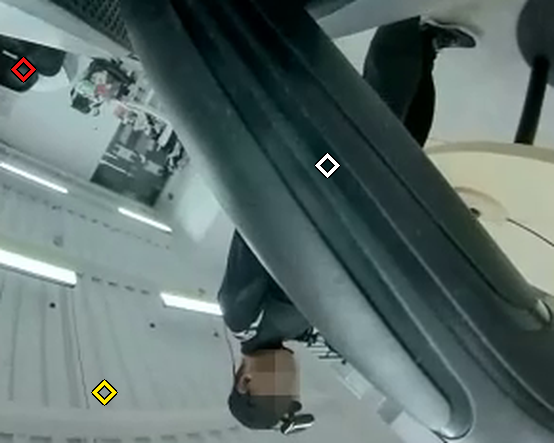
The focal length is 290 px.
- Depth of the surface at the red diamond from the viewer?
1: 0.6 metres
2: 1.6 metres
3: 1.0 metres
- 3
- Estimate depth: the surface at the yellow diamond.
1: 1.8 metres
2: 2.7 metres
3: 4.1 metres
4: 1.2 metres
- 1
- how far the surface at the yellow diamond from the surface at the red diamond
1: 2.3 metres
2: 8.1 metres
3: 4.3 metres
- 1
